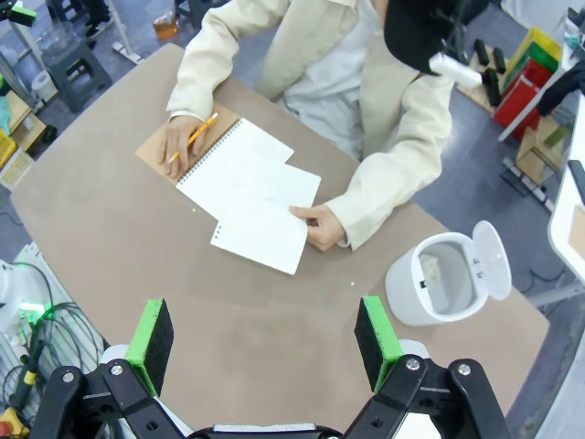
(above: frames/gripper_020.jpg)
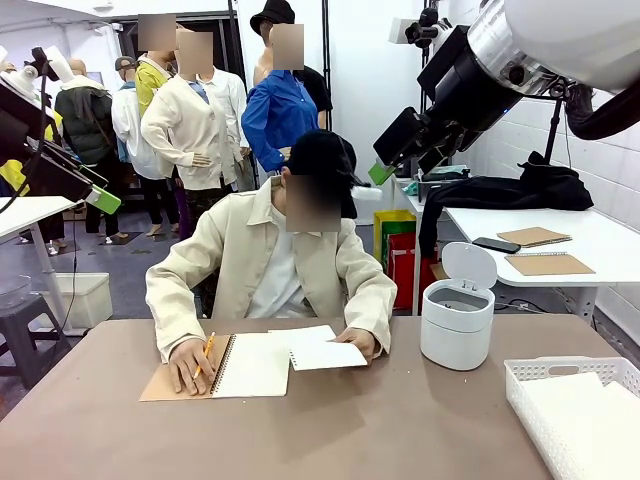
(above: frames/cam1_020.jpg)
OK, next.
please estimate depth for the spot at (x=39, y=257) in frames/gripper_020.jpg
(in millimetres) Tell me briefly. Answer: Roughly 700 mm from the viewpoint.
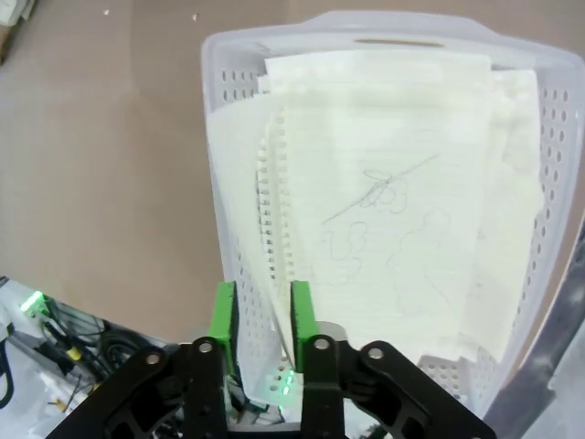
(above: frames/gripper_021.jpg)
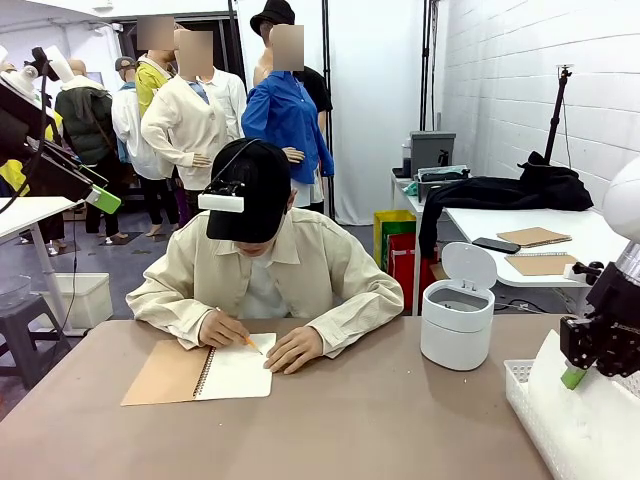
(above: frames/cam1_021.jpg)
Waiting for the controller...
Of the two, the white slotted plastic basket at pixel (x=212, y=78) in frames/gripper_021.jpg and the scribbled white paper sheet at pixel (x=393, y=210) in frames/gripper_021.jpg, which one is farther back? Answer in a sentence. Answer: I'd go with the scribbled white paper sheet.
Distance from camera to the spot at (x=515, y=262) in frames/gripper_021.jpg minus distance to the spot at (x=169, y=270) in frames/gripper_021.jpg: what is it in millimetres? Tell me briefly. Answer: Estimated -146 mm.
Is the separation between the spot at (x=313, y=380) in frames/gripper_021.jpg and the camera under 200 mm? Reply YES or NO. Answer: YES
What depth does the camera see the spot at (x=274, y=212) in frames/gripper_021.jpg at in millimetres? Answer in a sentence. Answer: The depth is 233 mm.
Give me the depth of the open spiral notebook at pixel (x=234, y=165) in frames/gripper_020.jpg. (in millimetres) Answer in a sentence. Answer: I'd say 652 mm.
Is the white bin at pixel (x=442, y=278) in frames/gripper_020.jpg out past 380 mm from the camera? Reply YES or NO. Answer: YES
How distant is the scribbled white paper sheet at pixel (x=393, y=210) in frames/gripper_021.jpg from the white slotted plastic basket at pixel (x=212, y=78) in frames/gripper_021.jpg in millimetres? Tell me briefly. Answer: About 140 mm apart.
